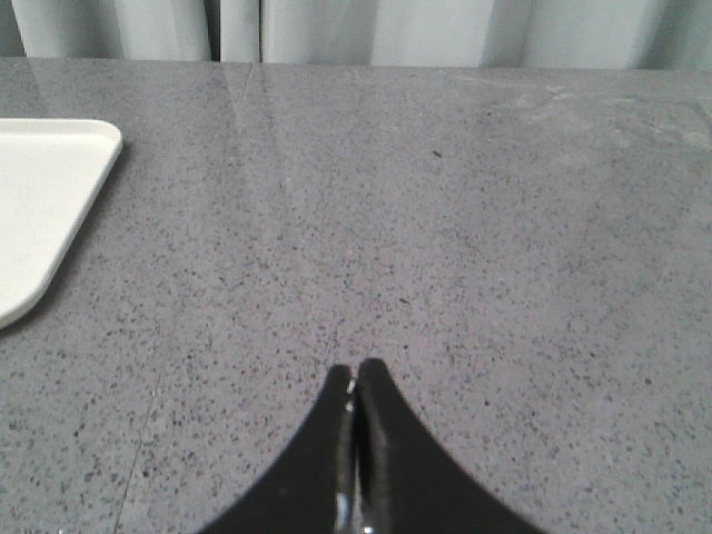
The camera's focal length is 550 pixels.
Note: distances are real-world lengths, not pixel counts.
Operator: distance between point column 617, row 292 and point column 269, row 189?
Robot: Roughly 234 millimeters in a straight line.
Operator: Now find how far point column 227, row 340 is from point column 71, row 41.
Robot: Looks like 458 millimeters.
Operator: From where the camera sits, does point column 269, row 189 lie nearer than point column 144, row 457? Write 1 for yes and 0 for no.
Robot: 0
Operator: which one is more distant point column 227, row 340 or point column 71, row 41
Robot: point column 71, row 41
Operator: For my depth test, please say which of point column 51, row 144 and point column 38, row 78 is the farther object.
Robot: I'd go with point column 38, row 78.
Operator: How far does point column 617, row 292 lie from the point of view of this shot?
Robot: About 319 millimeters.
